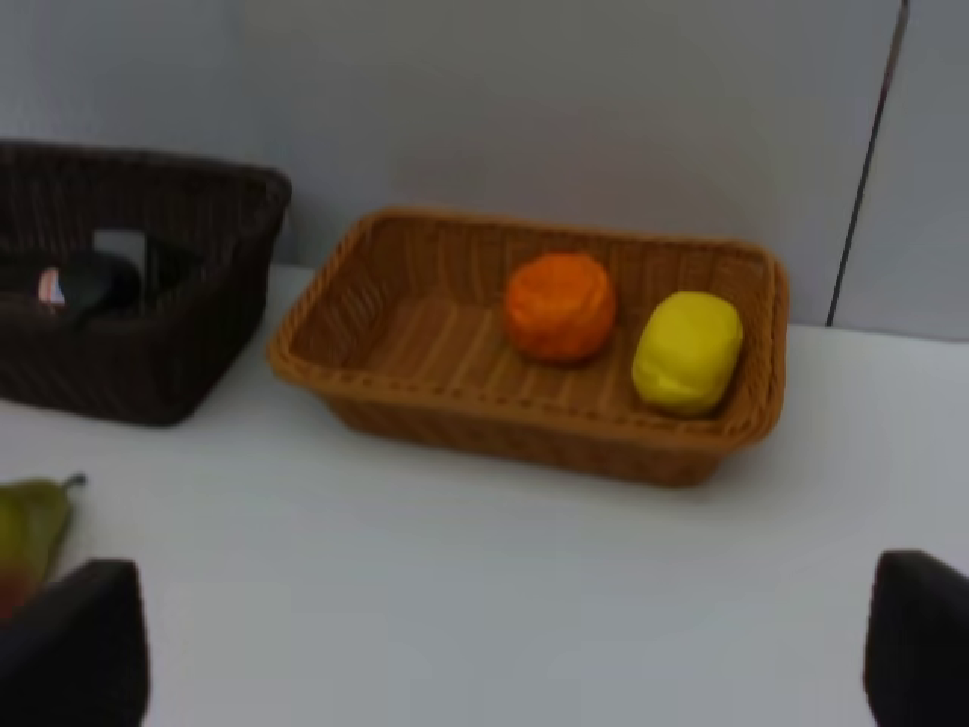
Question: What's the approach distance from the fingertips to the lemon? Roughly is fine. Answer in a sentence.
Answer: In the gripper's forward direction, the gap from the tips to the lemon measures 0.39 m.

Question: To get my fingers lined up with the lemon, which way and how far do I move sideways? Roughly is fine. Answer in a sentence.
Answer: The side offset from the fingertips to the lemon works out to 0.12 m to the right.

